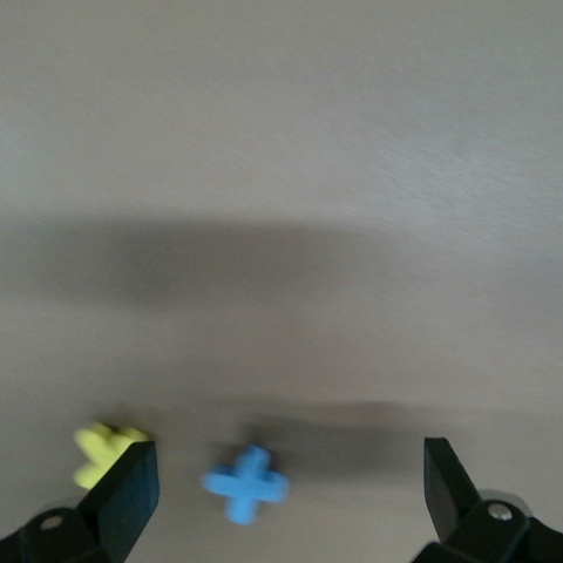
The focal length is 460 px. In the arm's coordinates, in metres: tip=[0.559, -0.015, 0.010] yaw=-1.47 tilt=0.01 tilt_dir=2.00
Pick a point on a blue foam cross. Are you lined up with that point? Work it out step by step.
Blue foam cross: at (246, 485)
Going straight down, the gripper lands at: (293, 428)
Gap right in the picture ≈ -0.018 m
Gap up in the picture ≈ -0.020 m
Picture right, in the arm's axes = (cos(yaw), sin(yaw)) = (cos(-1.47), sin(-1.47)) = (0.101, -0.995)
Picture up, in the arm's axes = (-sin(yaw), cos(yaw)) = (0.995, 0.101)
Move = gap right × picture right + gap up × picture up = -0.018 × (0.101, -0.995) + (-0.020) × (0.995, 0.101) = (-0.022, 0.016) m
New position = tip + move = (0.559, -0.015) + (-0.022, 0.016) = (0.537, 0.001) m
Distance to move = √((-0.022)² + 0.016²) = 0.027 m
Lined up (within 0.02 m)? 0.027 ≥ 0.02, so no
